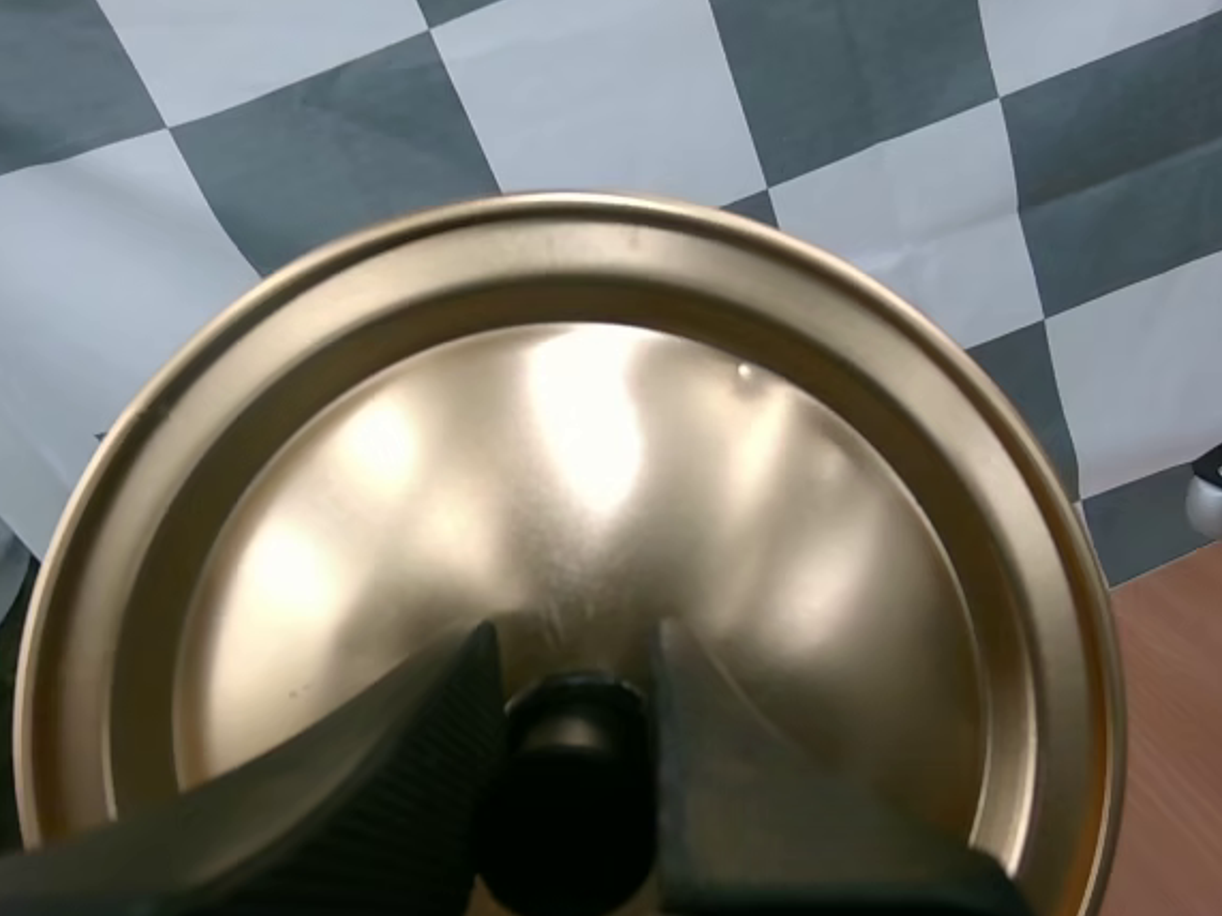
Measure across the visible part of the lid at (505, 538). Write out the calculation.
True size: about 17.5 cm
Endpoints: (76, 495), (1106, 600)
Size in the image = sqrt((1106 - 76)^2 + (600 - 495)^2) = 1035 px
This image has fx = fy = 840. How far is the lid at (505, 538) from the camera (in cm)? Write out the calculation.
Distance from the camera = focal length * true size / size in the image = 840 * 17.5 / 1035 = 14.2 cm
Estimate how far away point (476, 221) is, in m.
0.14
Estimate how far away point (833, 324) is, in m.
0.15
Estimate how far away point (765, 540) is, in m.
0.15
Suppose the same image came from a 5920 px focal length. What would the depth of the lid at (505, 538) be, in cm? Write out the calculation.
Distance from the camera = focal length * true size / size in the image = 5920 * 17.5 / 1035 = 100.1 cm
